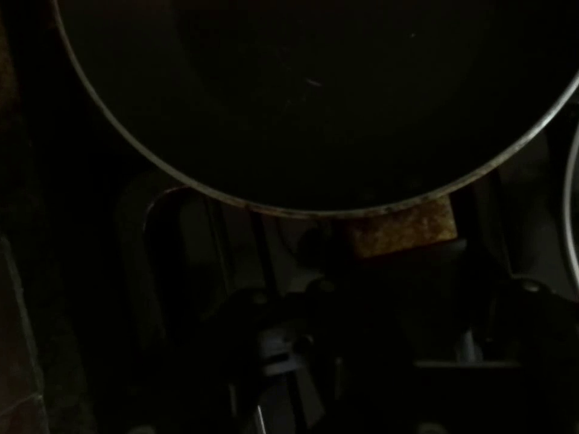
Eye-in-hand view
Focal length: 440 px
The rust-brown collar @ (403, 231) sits 146 millimetres from the camera.
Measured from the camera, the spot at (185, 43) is 191 millimetres away.
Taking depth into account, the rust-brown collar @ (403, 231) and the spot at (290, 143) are 63 millimetres apart.
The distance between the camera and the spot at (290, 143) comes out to 182 millimetres.
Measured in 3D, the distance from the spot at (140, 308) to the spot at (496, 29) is 221 millimetres.
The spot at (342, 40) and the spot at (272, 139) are 51 millimetres apart.
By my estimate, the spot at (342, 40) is 184 millimetres from the camera.
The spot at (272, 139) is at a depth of 183 millimetres.
